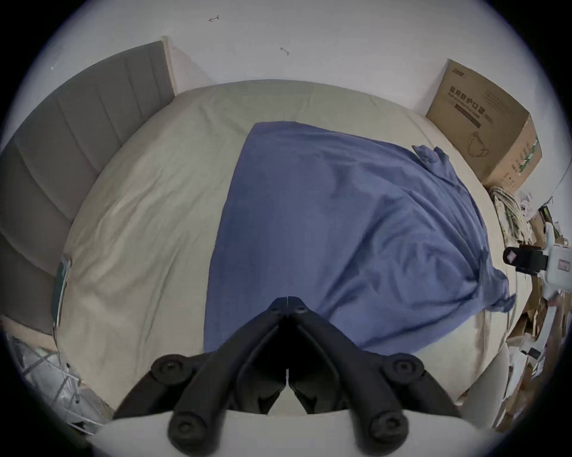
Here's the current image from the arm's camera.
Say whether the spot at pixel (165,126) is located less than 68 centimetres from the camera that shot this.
yep
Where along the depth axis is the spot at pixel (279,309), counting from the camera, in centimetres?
Maybe 9.3 centimetres.
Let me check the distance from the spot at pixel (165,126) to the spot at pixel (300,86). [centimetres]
Roughly 55.9 centimetres in a straight line.
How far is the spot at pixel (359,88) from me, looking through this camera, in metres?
0.638 metres.
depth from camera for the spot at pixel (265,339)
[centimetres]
I'd say 6.9 centimetres.
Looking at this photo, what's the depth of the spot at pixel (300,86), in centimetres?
Roughly 56.0 centimetres from the viewpoint.
